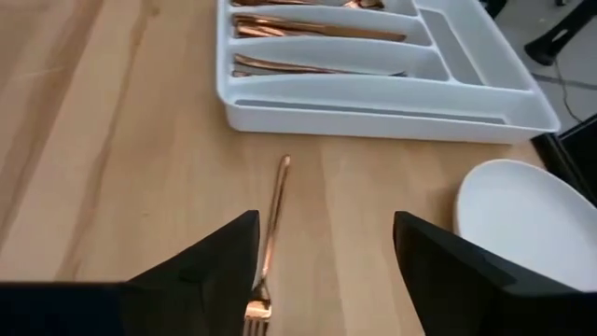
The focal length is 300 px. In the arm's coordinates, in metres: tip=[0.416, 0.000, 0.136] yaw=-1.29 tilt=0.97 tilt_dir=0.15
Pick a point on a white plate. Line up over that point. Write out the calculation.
White plate: pixel (522, 224)
Where the gripper would land: (277, 298)
Error right in the picture ≈ 0.250 m
Error up in the picture ≈ 0.082 m
Picture right, in the arm's axes = (cos(yaw), sin(yaw)) = (cos(-1.29), sin(-1.29)) = (0.277, -0.961)
Picture up, in the arm's axes = (-sin(yaw), cos(yaw)) = (0.961, 0.277)
Move = error right × picture right + error up × picture up = 0.250 × (0.277, -0.961) + 0.082 × (0.961, 0.277) = (0.148, -0.218) m
Target = tip + move = (0.416, 0.000) + (0.148, -0.218) = (0.564, -0.218) m
Distance to move = √(0.148² + (-0.218)²) = 0.263 m
Lined up already (within 0.02 m)? 0.263 ≥ 0.02, so no
